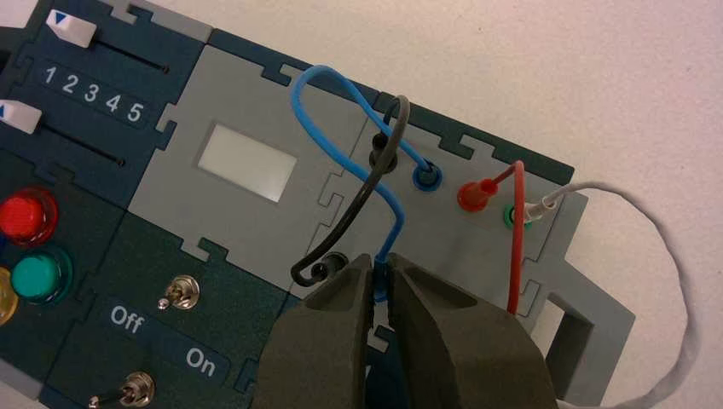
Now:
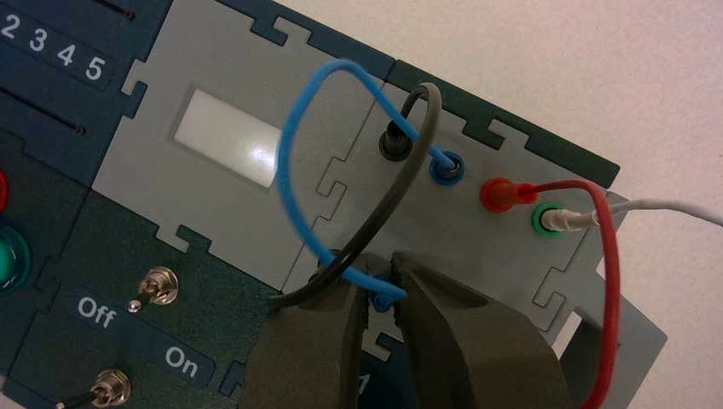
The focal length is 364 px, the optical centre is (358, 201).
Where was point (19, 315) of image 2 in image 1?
[59, 325]
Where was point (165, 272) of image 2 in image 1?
[188, 279]
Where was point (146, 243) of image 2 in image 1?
[172, 255]
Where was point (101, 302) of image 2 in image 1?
[131, 310]
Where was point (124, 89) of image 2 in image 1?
[158, 127]
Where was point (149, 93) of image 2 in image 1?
[178, 129]
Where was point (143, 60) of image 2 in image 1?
[174, 103]
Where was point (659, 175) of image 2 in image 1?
[629, 186]
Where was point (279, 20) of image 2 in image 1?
[284, 66]
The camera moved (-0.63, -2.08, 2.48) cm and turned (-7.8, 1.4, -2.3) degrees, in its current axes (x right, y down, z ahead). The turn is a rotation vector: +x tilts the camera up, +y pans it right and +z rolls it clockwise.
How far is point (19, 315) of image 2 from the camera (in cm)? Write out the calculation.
Same point in image 1: (59, 325)
Lens distortion: small
Without the rotation = (59, 325) rotated by (7.8, -1.4, 2.3) degrees = (51, 262)
Shift in y = 262 - 315 = -53 px
Pixels from centre = 262 - 201 = 61 px
Depth = (focal length * move down - pixels from centre * move ahead) / shift = (364 * (-2.08) - 61 * 2.48) / (-53) = (-757.12 - 151.28) / (-53) = -908.4 / (-53) = 17.1 cm
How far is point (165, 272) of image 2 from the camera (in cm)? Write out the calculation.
Same point in image 1: (188, 279)
Lens distortion: small
Without the rotation = (188, 279) rotated by (7.8, -1.4, 2.3) degrees = (178, 222)
Shift in y = 222 - 272 = -50 px
Pixels from centre = 222 - 201 = 21 px
Depth = (focal length * move down - pixels from centre * move ahead) / shift = (364 * (-2.08) - 21 * 2.48) / (-50) = (-757.12 - 52.08) / (-50) = -809.2 / (-50) = 16.2 cm
